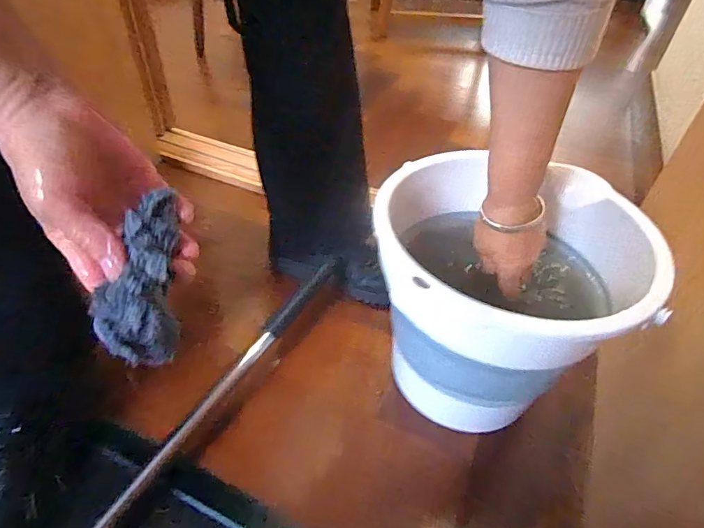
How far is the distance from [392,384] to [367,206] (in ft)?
0.84

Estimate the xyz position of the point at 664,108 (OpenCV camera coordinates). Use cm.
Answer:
(74.1, -36.8, 101.5)

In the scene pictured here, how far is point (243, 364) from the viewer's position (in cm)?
51.0

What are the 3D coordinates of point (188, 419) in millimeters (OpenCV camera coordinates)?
(-173, 164, 460)

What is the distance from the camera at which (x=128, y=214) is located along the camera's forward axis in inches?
10.30

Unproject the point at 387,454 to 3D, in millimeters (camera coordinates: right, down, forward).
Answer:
(41, 220, 500)

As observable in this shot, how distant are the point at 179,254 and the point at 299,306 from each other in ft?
1.03

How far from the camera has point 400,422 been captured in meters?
0.53

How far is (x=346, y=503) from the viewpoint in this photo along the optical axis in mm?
455

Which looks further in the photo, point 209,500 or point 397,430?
point 397,430

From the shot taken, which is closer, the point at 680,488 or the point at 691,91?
the point at 680,488

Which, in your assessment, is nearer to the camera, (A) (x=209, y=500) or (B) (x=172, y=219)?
(B) (x=172, y=219)

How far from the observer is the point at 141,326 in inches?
9.37

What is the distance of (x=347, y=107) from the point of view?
60.0 cm

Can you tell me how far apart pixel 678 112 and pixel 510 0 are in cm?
96.1

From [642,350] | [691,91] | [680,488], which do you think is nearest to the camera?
[680,488]

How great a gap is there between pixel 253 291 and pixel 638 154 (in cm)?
93.8

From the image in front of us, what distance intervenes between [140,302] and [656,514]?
0.40 meters

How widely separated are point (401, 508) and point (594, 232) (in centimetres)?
36.4

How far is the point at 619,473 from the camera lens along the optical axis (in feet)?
1.28

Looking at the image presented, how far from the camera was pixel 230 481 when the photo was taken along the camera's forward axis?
1.516ft

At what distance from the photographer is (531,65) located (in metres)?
0.30

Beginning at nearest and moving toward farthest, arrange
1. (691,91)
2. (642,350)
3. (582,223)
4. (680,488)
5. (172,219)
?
(172,219)
(680,488)
(642,350)
(582,223)
(691,91)
